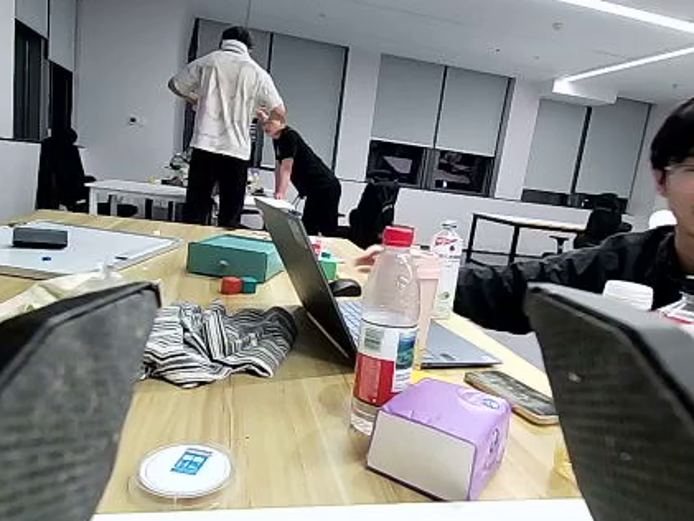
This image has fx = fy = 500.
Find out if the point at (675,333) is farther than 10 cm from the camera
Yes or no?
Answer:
No
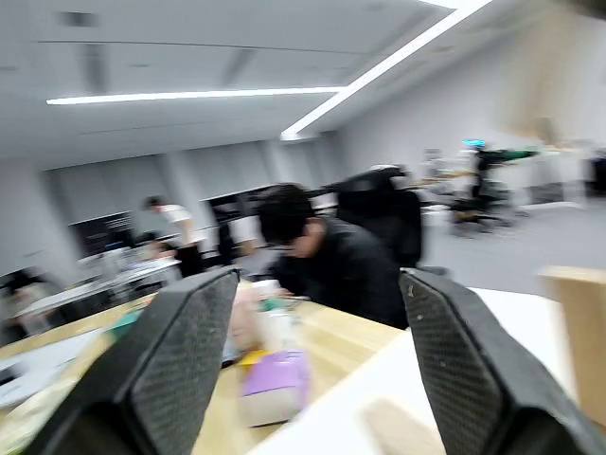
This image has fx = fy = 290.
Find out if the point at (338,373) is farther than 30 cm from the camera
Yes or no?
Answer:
Yes
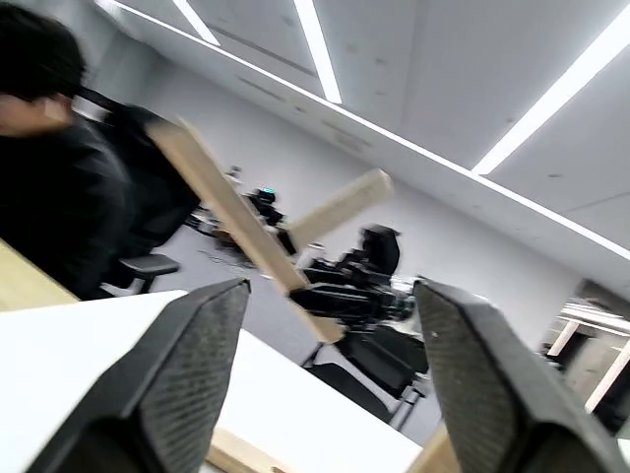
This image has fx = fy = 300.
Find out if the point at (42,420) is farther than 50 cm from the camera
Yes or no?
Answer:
No
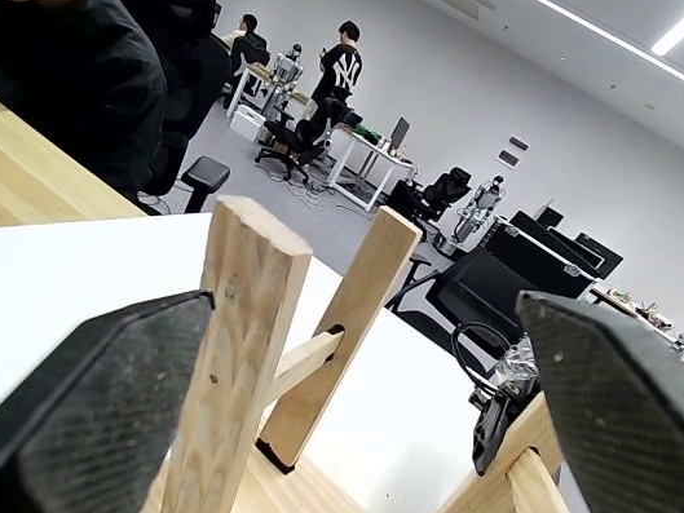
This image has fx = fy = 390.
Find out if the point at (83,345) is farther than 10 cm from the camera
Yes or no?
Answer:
No
